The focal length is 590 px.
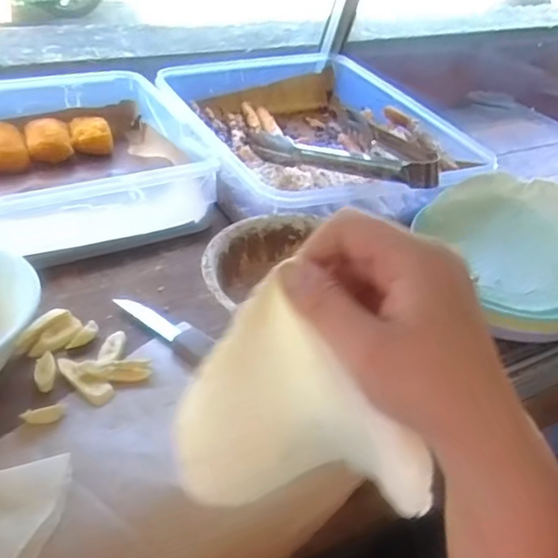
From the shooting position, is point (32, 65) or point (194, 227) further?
point (32, 65)

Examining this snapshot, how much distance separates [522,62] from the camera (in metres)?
0.94

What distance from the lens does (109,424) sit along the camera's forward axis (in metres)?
0.40

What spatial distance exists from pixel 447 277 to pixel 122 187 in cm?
36.4

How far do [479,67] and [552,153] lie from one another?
0.19 meters

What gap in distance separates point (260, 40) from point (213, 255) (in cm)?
53.1

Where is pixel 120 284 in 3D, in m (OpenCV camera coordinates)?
(-0.140, 0.005, 0.522)

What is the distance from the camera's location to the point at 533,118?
3.522 ft

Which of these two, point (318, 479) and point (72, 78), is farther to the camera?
point (72, 78)

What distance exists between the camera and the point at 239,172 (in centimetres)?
55.7

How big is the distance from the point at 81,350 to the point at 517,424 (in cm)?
33.7

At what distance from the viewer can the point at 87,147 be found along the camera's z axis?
688 mm

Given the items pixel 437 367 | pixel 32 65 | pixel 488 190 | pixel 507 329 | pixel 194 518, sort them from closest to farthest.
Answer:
pixel 437 367 < pixel 194 518 < pixel 507 329 < pixel 488 190 < pixel 32 65

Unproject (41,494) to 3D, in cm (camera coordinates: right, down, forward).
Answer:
(-14.1, 12.8, 34.9)

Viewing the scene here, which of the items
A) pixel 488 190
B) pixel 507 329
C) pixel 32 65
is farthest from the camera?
pixel 32 65

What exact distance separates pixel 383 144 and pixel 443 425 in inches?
18.22

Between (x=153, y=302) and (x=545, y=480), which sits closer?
(x=545, y=480)

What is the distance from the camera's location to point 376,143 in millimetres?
654

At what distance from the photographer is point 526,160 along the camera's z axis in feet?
3.12

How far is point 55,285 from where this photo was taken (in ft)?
1.68

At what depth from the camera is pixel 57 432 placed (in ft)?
1.29

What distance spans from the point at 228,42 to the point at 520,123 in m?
0.54

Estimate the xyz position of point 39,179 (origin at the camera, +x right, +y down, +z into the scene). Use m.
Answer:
(-0.271, -0.112, 0.665)
